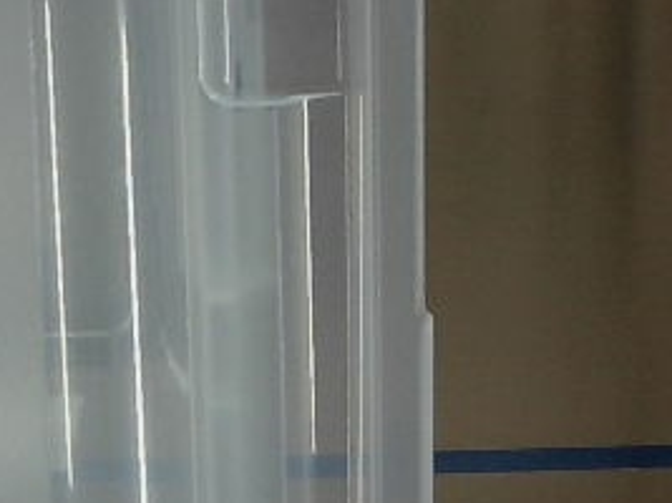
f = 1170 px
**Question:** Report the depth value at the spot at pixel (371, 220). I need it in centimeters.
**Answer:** 31 cm

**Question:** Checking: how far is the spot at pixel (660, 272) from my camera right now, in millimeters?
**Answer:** 503 mm

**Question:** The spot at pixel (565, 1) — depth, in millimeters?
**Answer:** 471 mm

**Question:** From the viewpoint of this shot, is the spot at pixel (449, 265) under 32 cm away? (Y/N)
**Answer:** N

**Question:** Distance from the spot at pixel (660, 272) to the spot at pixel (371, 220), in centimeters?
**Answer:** 23 cm

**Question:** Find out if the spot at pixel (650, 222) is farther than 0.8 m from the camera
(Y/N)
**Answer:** N

